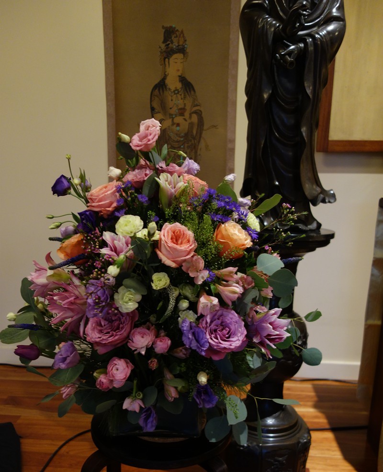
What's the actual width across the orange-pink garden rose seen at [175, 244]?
3.3 inches

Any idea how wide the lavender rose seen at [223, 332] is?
3.7 inches

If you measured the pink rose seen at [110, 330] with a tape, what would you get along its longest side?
4.2 inches

